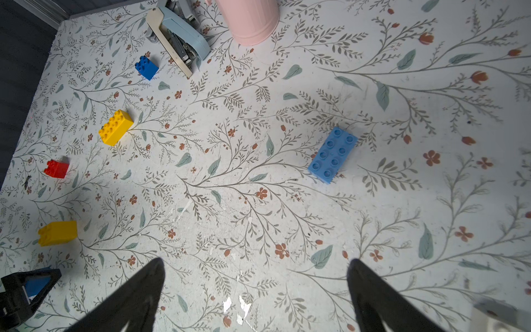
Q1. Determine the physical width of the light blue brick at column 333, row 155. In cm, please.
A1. That'd be about 3.3 centimetres.

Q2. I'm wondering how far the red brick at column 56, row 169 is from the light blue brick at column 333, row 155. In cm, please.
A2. Roughly 54.5 centimetres.

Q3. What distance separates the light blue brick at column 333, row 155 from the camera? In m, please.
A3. It's about 0.235 metres away.

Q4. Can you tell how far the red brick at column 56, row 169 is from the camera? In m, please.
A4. 0.393 metres.

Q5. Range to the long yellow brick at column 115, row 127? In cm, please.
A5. I'd say 36.4 centimetres.

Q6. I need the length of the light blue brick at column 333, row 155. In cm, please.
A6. It comes to about 6.6 centimetres.

